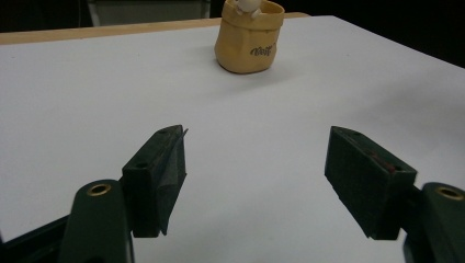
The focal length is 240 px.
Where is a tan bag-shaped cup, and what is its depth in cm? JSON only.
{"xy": [247, 35], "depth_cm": 28.7}
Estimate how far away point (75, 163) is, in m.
0.182
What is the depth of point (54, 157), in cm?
18.4
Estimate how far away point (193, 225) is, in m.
0.159
